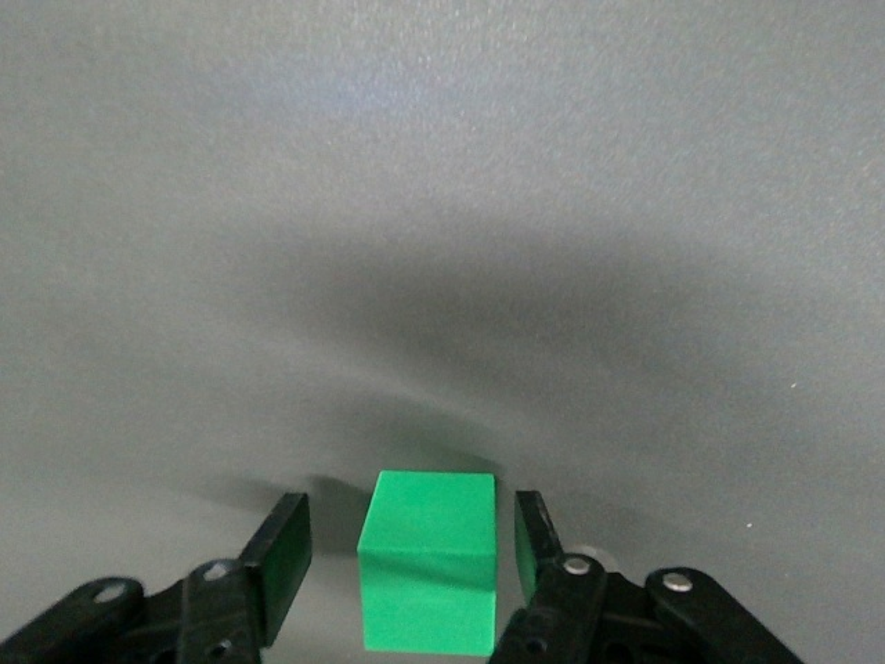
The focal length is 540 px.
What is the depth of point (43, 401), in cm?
15.4
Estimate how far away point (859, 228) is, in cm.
12.8
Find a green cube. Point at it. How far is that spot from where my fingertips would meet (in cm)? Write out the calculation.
Where the fingertips would meet: pixel (413, 540), depth ≈ 16.4 cm
Green cube: pixel (430, 578), depth ≈ 13.1 cm
Ahead = object depth - fingertip depth = 13.1 - 16.4 = -3.3 cm
Right of the fingertips ≈ 0.6 cm
Down from the fingertips ≈ -0.3 cm
Total distance = sqrt(ahead^2 + right^2 + down^2) = sqrt((-3.3)^2 + 0.6^2 + (-0.3)^2) = 3.4 cm
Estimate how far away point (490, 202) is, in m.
0.131
